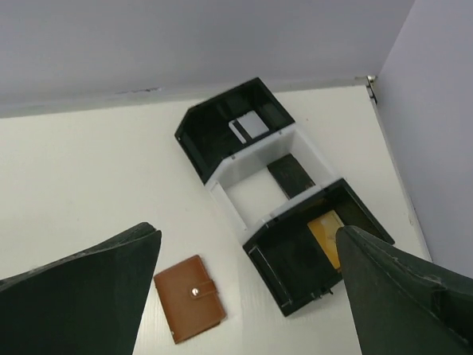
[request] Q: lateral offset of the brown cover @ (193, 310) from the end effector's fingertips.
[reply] Best guess: 88 mm left.
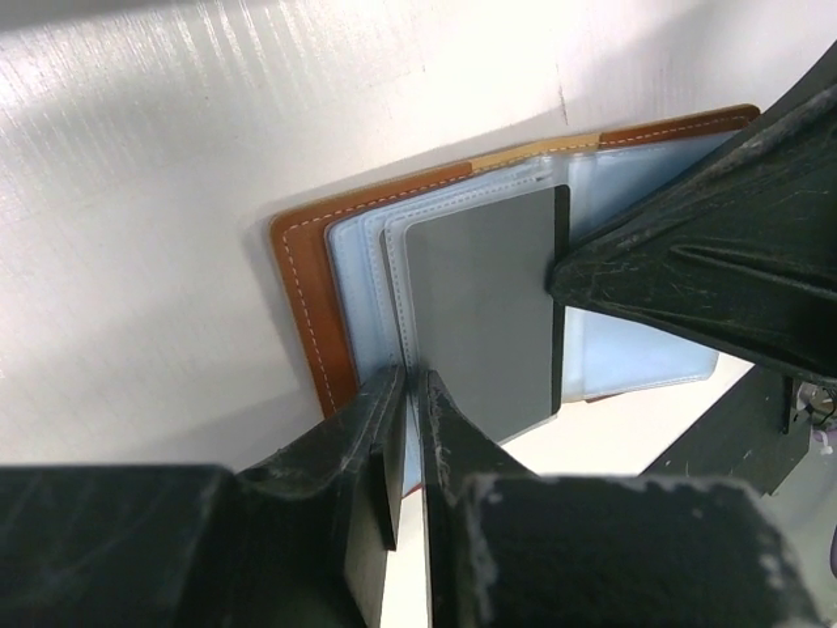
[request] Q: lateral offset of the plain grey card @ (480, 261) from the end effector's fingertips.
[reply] Best guess: 21 mm right.
